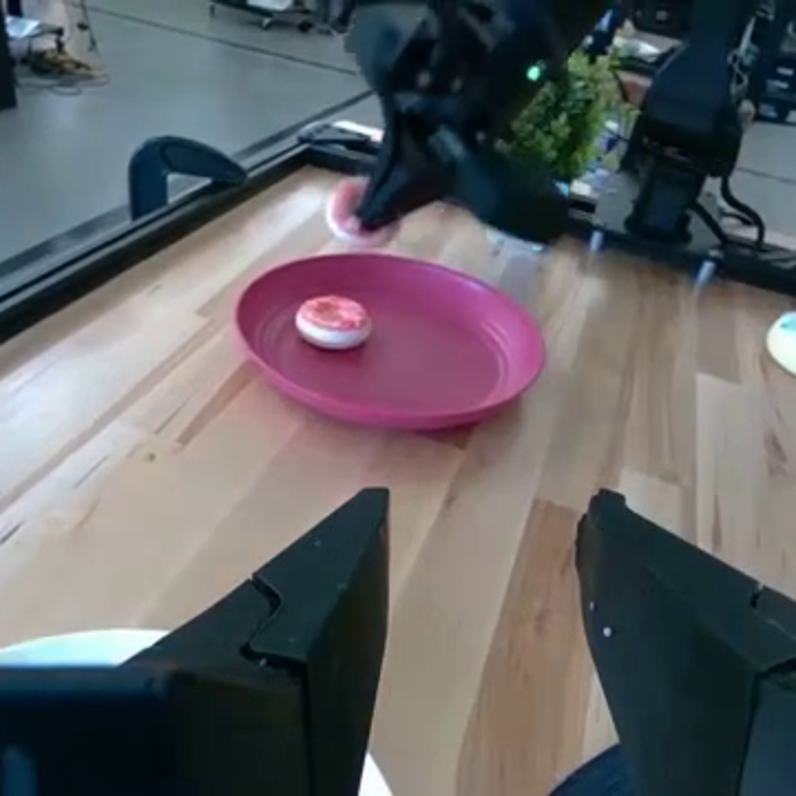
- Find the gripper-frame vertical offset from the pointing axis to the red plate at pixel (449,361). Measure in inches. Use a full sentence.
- The up/down offset of the red plate at pixel (449,361) from the tool axis, in the gripper's own frame, is 3.2 in down.
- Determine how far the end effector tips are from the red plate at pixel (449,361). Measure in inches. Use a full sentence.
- The red plate lies roughly 14.7 in from the fingertips.
